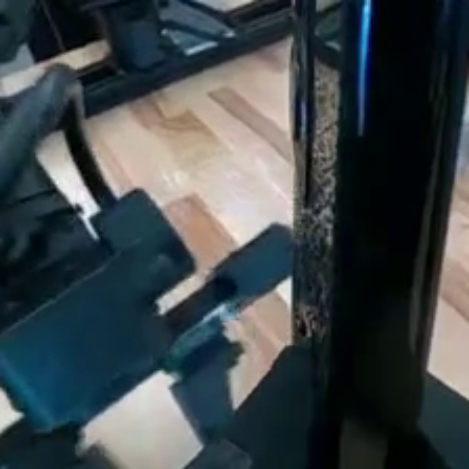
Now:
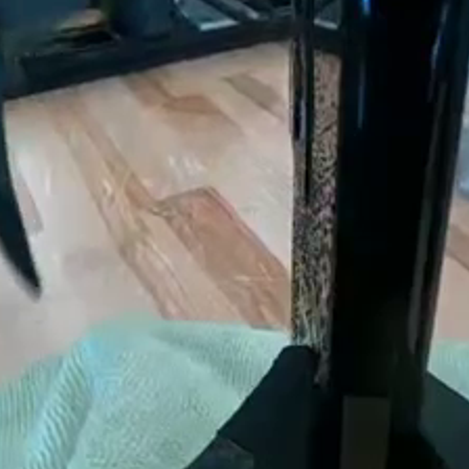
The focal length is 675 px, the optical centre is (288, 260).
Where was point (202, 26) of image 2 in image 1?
[188, 51]
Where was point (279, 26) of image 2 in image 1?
[253, 39]
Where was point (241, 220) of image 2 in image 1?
[216, 219]
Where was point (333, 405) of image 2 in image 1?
on the gripper
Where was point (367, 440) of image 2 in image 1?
on the gripper
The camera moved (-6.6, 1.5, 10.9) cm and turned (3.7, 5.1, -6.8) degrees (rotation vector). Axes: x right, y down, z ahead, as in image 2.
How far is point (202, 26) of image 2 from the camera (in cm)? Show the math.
In image 1: (188, 51)
Lens distortion: small
Without the rotation = (188, 51) rotated by (-3.7, -5.1, 6.8) degrees = (151, 81)
Shift in y = 81 − 26 = 55 px
Pixels from centre = 81 − 260 = -179 px
Depth = (focal length × move down − pixels from centre × move ahead) ÷ shift = (675 × 1.5 − (-179) × 10.9) ÷ 55 = (1012.5 − (-1951.1)) ÷ 55 = 2963.6 ÷ 55 = 53.9 cm
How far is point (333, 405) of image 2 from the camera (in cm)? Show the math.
In image 1: it moves with the camera, so can't triangulate
Estimated depth ≈ 7.4 cm
